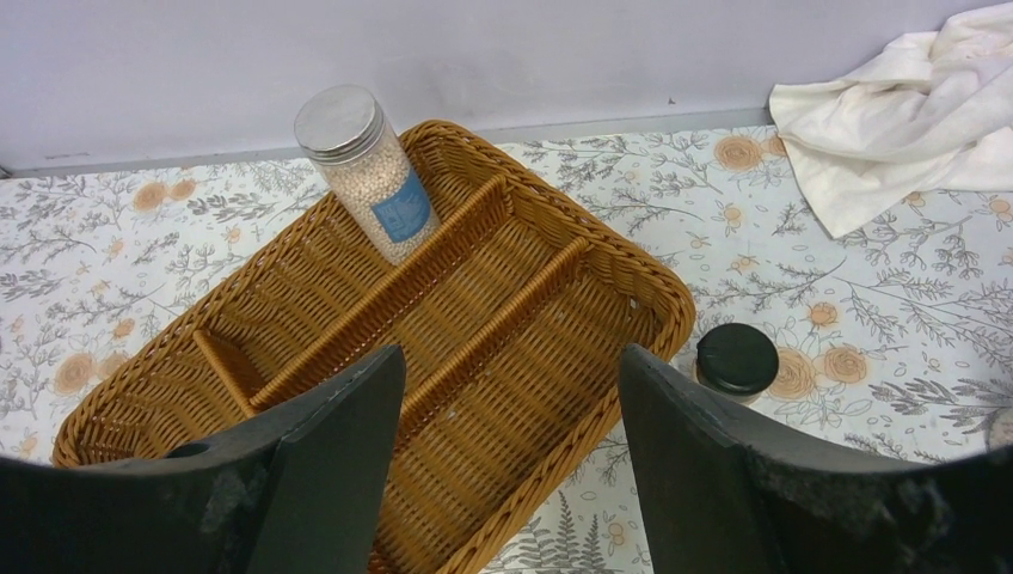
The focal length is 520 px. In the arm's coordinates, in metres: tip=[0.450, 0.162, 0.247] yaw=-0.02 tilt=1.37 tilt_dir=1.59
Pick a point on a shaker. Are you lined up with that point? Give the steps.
Shaker: pixel (363, 168)
Where the gripper would land if lowered straight down: (567, 466)
Gap right in the picture ≈ -0.117 m
Gap up in the picture ≈ 0.179 m
Picture right, in the arm's axes = (cos(yaw), sin(yaw)) = (cos(-0.02), sin(-0.02)) = (1.000, -0.020)
Picture up, in the arm's axes = (-sin(yaw), cos(yaw)) = (0.020, 1.000)
Move = gap right · picture right + gap up · picture up = -0.117 · (1.000, -0.020) + 0.179 · (0.020, 1.000) = (-0.113, 0.181) m
New position = tip + move = (0.450, 0.162) + (-0.113, 0.181) = (0.337, 0.343) m
Length of the move = √((-0.113)² + 0.181²) = 0.213 m
Lined up (within 0.02 m)? 0.213 ≥ 0.02, so no
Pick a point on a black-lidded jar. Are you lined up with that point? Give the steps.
Black-lidded jar: pixel (736, 356)
Where the gripper would land if lowered straight down: (567, 466)
Gap right in the picture ≈ 0.096 m
Gap up in the picture ≈ 0.046 m
Picture right, in the arm's axes = (cos(yaw), sin(yaw)) = (cos(-0.02), sin(-0.02)) = (1.000, -0.020)
Picture up, in the arm's axes = (-sin(yaw), cos(yaw)) = (0.020, 1.000)
Move = gap right · picture right + gap up · picture up = 0.096 · (1.000, -0.020) + 0.046 · (0.020, 1.000) = (0.097, 0.044) m
New position = tip + move = (0.450, 0.162) + (0.097, 0.044) = (0.547, 0.206) m
Length of the move = √(0.097² + 0.044²) = 0.107 m
Lined up (within 0.02 m)? 0.107 ≥ 0.02, so no
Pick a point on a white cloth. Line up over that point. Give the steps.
White cloth: pixel (909, 108)
Where the gripper would land if lowered straight down: (567, 466)
Gap right in the picture ≈ 0.281 m
Gap up in the picture ≈ 0.262 m
Picture right, in the arm's axes = (cos(yaw), sin(yaw)) = (cos(-0.02), sin(-0.02)) = (1.000, -0.020)
Picture up, in the arm's axes = (-sin(yaw), cos(yaw)) = (0.020, 1.000)
Move = gap right · picture right + gap up · picture up = 0.281 · (1.000, -0.020) + 0.262 · (0.020, 1.000) = (0.286, 0.256) m
New position = tip + move = (0.450, 0.162) + (0.286, 0.256) = (0.736, 0.418) m
Length of the move = √(0.286² + 0.256²) = 0.384 m
Lined up before the move (within 0.02 m)? 0.384 ≥ 0.02, so no
